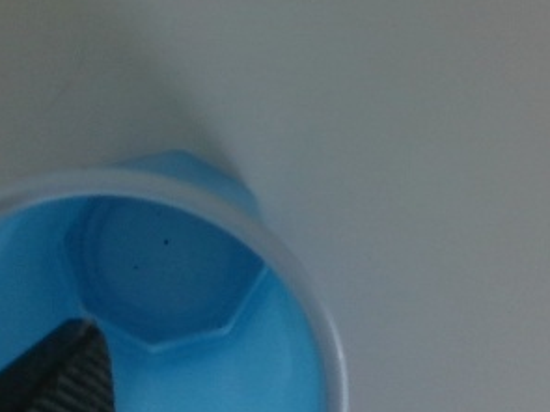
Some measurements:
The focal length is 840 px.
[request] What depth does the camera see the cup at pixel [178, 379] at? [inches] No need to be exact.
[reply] 8 inches.
